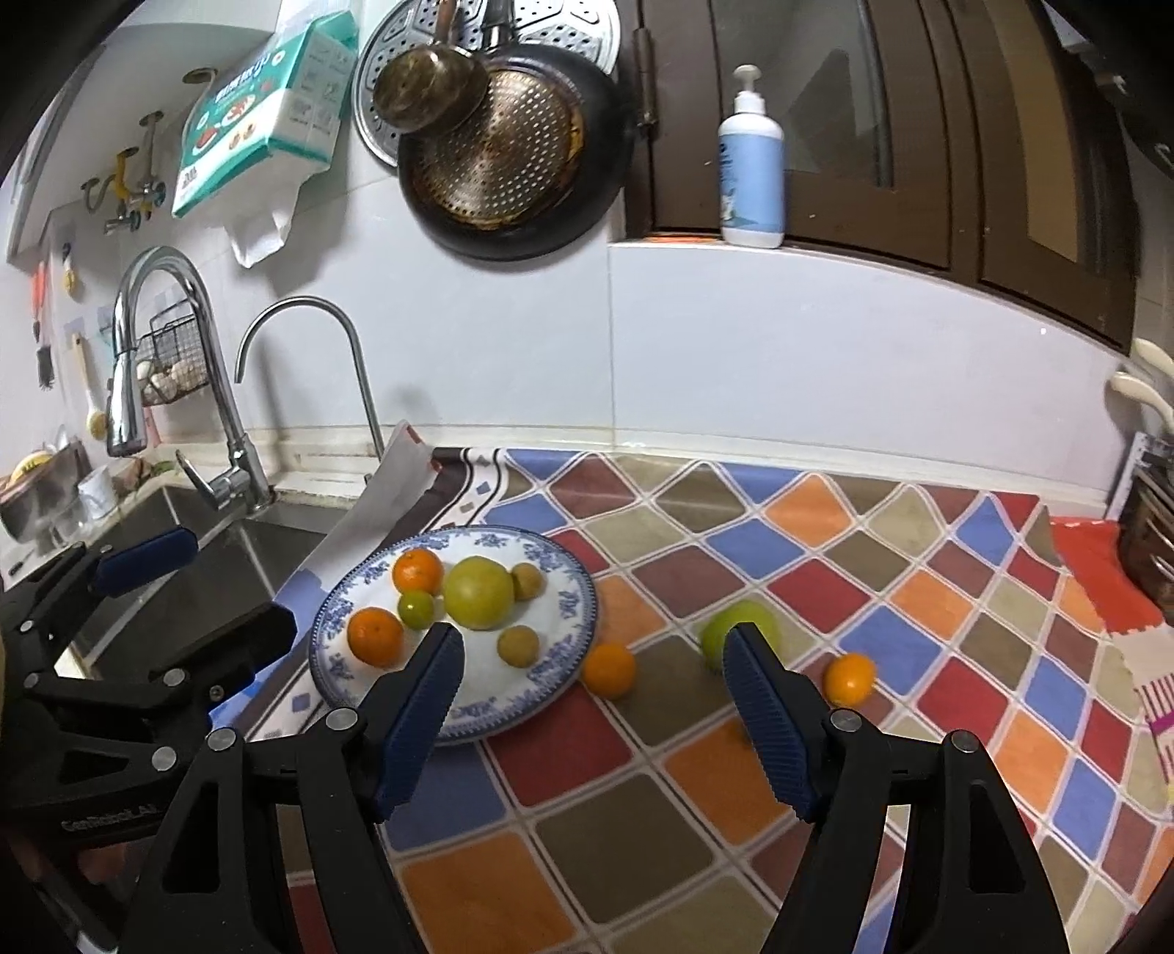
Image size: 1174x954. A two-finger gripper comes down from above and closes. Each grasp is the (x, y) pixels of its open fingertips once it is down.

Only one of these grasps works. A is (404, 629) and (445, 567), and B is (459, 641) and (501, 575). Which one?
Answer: B

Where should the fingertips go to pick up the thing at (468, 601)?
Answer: [[438, 603], [526, 605]]

